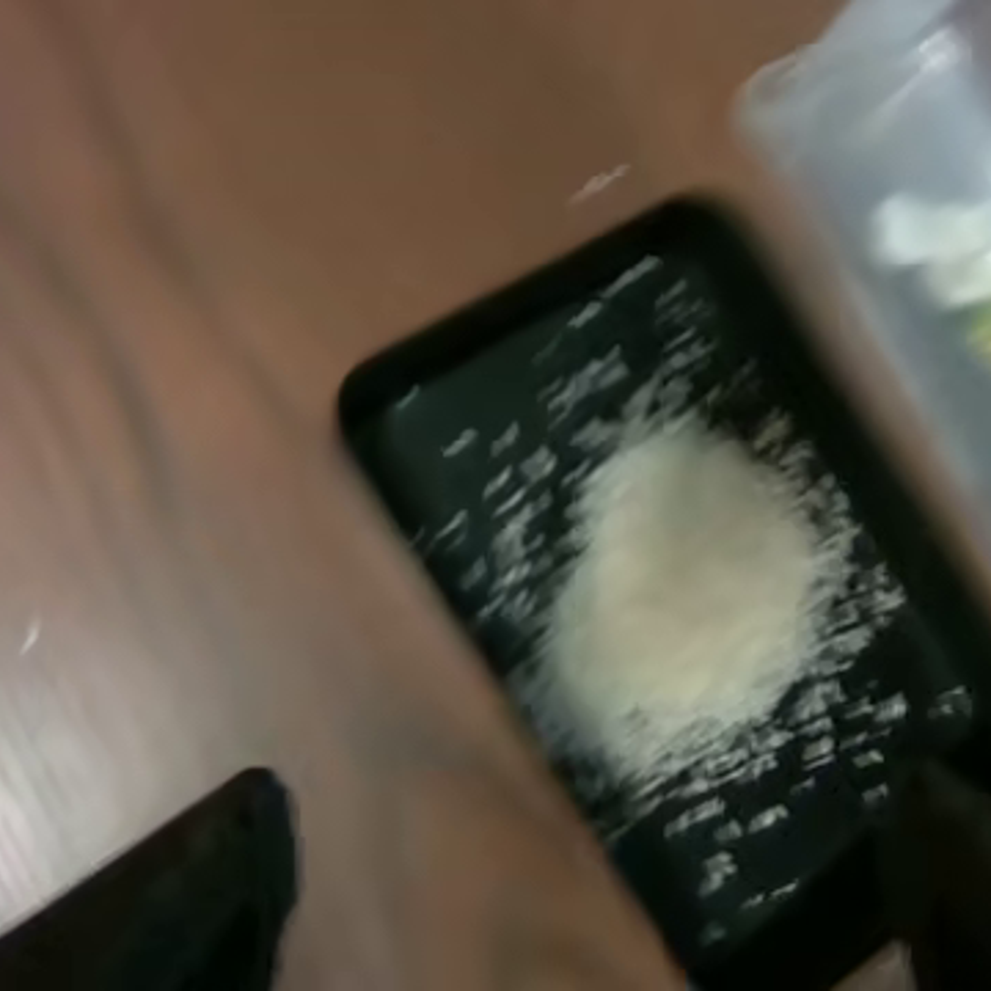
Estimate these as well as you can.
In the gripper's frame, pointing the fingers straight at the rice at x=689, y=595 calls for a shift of 4.3 cm to the right and 12.4 cm down.
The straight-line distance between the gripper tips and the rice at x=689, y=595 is 27.2 cm.
